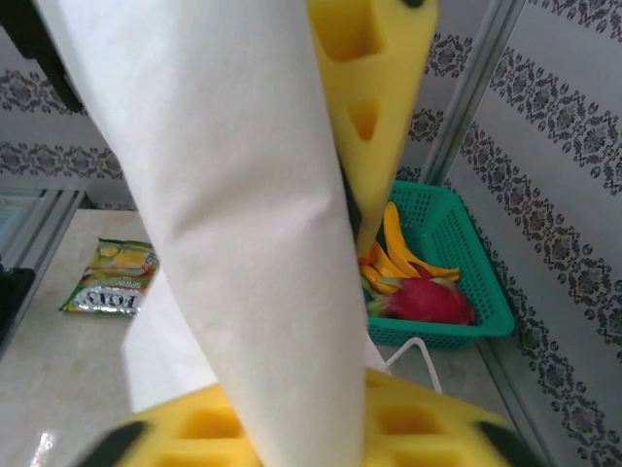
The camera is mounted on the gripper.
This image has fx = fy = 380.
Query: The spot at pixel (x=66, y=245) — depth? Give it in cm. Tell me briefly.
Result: The estimated depth of the spot at pixel (x=66, y=245) from the camera is 66.0 centimeters.
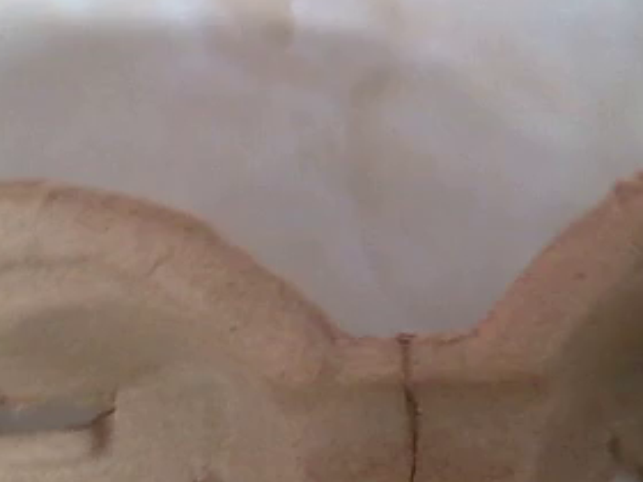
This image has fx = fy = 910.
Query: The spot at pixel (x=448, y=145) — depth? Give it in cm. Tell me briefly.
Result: The estimated depth of the spot at pixel (x=448, y=145) from the camera is 13.8 centimeters.
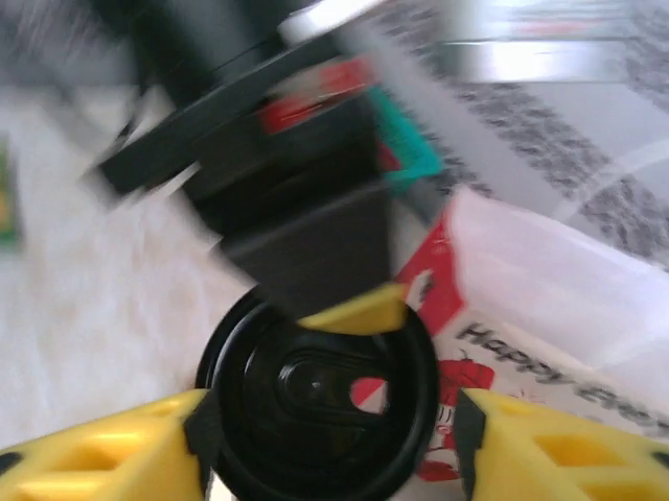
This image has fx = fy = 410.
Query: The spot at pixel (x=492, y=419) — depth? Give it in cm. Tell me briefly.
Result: The estimated depth of the spot at pixel (x=492, y=419) from the camera is 7.4 centimeters.
